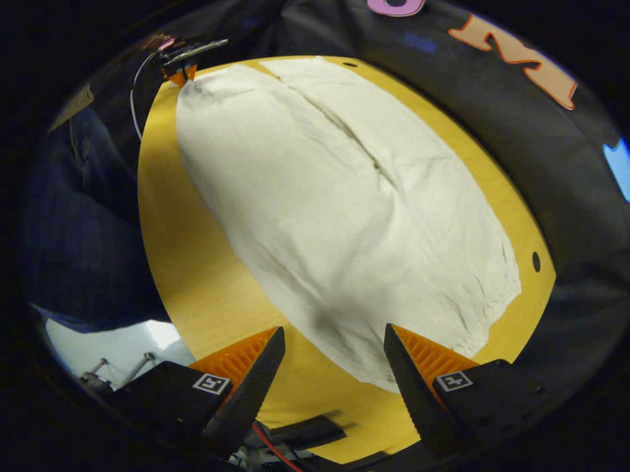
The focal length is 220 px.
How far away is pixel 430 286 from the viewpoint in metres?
0.19

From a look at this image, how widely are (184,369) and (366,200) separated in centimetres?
22.6

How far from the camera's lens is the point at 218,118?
24.9 cm

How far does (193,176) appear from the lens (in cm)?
20.7

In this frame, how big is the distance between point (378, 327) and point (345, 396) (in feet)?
0.28

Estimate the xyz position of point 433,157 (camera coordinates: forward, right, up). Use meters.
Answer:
(0.280, 0.189, 0.148)

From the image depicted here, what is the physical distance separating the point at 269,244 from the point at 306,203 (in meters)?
0.06

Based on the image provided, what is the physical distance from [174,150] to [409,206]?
1.060 feet

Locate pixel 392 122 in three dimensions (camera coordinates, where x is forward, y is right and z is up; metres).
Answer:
(0.299, 0.130, 0.228)

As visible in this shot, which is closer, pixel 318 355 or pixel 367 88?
pixel 318 355

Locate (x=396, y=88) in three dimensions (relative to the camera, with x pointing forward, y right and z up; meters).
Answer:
(0.383, 0.195, 0.438)

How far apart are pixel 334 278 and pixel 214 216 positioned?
0.14 m

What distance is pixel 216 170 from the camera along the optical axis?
211 mm

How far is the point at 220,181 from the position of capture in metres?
0.21

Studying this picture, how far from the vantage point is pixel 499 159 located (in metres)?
0.34

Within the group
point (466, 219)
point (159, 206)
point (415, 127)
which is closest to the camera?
point (159, 206)

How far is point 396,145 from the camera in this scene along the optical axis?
270mm

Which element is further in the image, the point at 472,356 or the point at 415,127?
the point at 415,127

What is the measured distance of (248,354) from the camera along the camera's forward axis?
0.332 ft

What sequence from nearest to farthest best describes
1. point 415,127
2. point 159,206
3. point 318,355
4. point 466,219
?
1. point 318,355
2. point 159,206
3. point 466,219
4. point 415,127

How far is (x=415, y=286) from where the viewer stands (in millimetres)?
186

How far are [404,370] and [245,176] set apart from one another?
237mm

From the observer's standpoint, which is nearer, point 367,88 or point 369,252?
point 369,252
